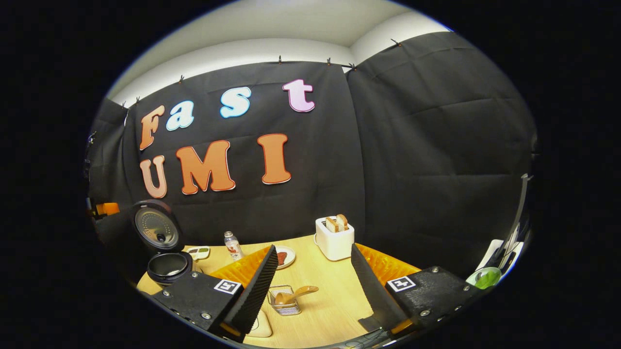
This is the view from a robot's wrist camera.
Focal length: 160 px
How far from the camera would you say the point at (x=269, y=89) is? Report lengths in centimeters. 79 centimeters, roughly.
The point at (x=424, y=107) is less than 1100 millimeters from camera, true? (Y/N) Y
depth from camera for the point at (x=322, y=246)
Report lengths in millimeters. It's about 634 millimeters away.
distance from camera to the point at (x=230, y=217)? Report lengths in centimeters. The point at (x=230, y=217) sits about 80 centimeters away.
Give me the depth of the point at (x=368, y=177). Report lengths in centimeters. Close to 95 centimeters.
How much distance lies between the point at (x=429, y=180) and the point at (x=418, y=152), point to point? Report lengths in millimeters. Approximately 157 millimeters.
